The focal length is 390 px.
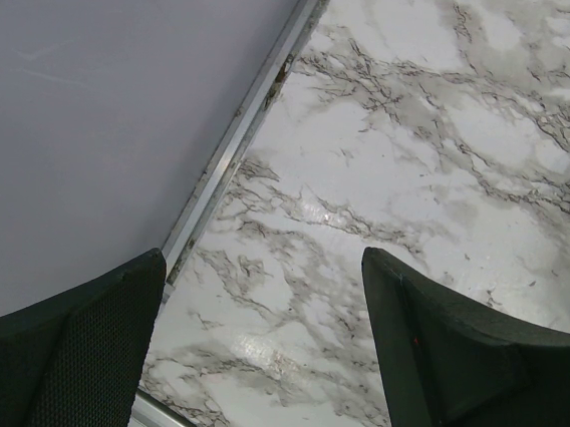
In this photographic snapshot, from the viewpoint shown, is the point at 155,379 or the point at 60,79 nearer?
the point at 60,79

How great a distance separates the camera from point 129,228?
324 mm

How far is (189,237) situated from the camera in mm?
374

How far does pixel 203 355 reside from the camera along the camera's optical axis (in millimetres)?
352

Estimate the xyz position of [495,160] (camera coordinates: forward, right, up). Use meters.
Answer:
(0.344, 0.185, 0.046)

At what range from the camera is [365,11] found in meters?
0.380

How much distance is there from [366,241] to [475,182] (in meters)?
0.108

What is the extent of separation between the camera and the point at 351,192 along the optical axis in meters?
0.356

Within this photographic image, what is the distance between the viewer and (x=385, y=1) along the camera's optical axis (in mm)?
379

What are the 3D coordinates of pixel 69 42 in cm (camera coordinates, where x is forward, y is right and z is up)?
(18.5, -10.3, 8.2)

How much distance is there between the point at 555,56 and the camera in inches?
13.81

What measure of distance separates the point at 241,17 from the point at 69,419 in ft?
1.033

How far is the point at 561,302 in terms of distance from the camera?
0.321m

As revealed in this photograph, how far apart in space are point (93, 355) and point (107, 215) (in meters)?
0.214

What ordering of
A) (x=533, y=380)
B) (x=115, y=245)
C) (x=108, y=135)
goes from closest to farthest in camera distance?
(x=533, y=380)
(x=108, y=135)
(x=115, y=245)

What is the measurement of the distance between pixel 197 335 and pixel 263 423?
0.094 metres

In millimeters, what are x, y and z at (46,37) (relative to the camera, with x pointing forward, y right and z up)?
(173, -107, 79)

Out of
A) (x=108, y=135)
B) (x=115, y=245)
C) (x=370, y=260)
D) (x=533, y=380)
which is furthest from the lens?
(x=115, y=245)

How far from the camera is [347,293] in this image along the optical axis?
34.4 centimetres

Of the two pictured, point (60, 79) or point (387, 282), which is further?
point (60, 79)

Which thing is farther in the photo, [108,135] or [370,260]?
[108,135]

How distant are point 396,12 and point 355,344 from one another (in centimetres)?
31.3

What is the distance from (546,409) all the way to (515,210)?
12.81 inches
